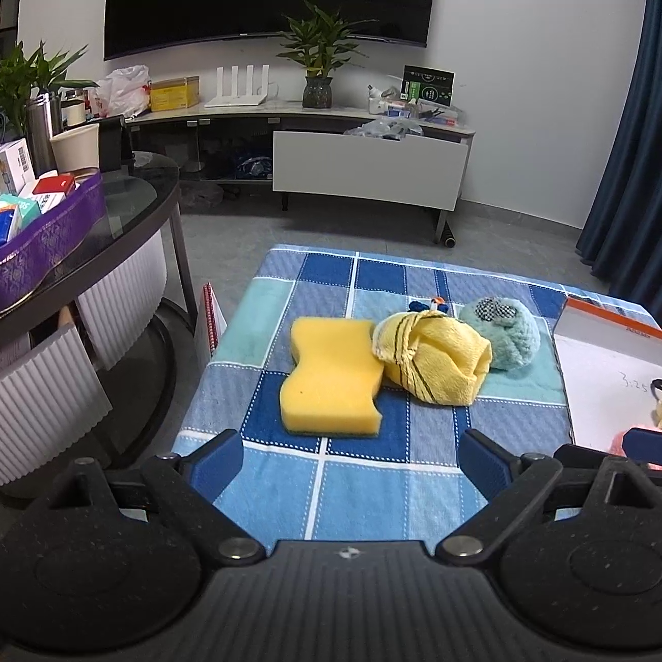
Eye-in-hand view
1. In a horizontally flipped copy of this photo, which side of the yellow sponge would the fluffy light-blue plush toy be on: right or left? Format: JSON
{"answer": "left"}
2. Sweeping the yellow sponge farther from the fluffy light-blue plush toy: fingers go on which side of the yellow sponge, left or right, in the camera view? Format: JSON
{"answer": "right"}
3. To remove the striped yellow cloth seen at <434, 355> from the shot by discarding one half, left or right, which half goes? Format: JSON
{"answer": "right"}
